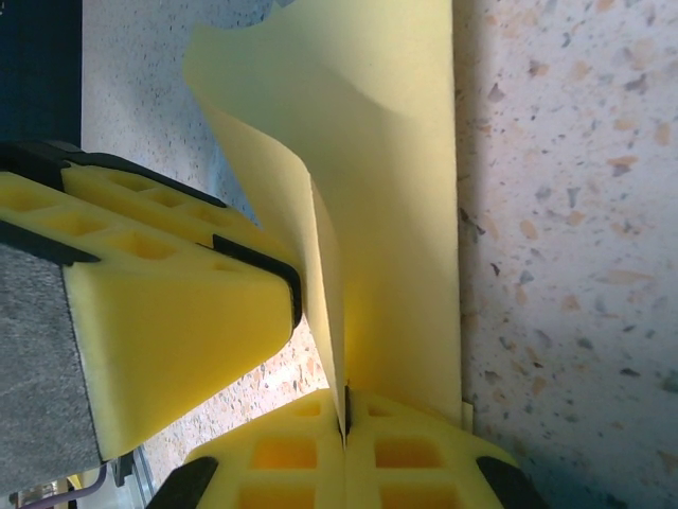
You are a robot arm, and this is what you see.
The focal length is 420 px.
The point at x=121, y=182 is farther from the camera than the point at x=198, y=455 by 0.043 m.
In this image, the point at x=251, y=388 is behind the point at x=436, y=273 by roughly 0.074 m.
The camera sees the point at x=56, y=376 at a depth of 0.063 m.
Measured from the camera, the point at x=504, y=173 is 0.069 m away.
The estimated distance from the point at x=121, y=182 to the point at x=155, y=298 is 0.056 m.
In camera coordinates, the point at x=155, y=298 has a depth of 0.066 m.
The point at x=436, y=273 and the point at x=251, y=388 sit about 0.100 m from each other.
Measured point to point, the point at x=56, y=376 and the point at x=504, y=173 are 0.079 m apart.
